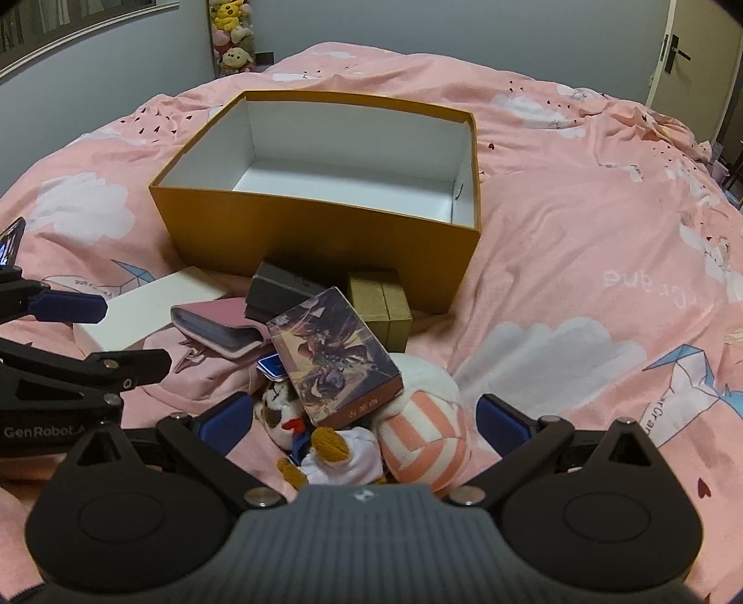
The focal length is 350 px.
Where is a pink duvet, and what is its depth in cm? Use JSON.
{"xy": [581, 233], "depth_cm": 27.2}
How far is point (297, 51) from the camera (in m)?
1.67
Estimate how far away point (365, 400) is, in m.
0.20
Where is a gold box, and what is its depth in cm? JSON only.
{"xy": [381, 302], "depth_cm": 26.5}
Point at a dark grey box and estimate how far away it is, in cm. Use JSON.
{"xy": [283, 288], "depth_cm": 26.0}
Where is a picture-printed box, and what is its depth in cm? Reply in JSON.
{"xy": [335, 358], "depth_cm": 21.5}
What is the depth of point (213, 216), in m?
0.29
